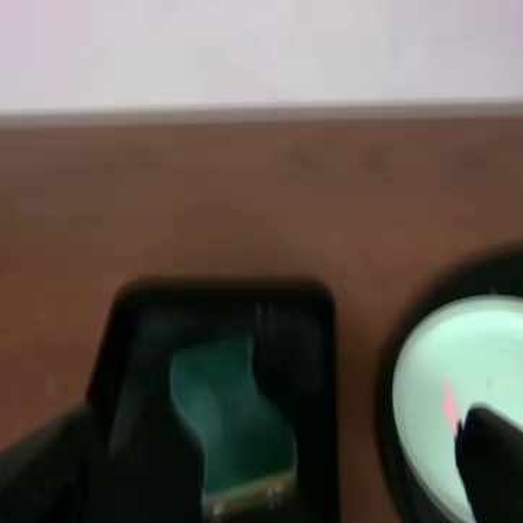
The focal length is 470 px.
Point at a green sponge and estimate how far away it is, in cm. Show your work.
Location: (240, 427)
Edge pixels: (195, 436), (279, 412)
Apparent span = √((279 - 195)² + (436 - 412)²) = 87 px
Real span ≈ 6.3 cm
Depth = focal length · real span / apparent span = 470 · 6.3 / 87 = 34.0 cm
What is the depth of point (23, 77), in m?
0.604
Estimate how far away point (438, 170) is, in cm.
53.7
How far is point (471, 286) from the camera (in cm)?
42.3
